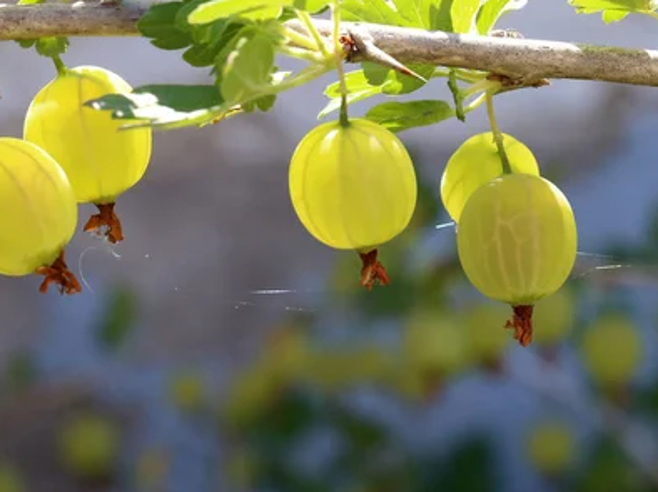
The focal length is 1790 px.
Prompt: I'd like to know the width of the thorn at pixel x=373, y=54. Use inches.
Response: 0.1in

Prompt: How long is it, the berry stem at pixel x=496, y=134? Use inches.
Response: 0.5in

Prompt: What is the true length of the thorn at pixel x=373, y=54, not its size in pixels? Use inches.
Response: 0.5in

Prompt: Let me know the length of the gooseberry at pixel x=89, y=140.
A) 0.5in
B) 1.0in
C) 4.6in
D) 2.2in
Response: B)

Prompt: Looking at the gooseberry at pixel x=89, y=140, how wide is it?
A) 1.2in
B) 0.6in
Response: B)

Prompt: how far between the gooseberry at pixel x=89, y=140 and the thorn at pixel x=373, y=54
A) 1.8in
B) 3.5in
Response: A)

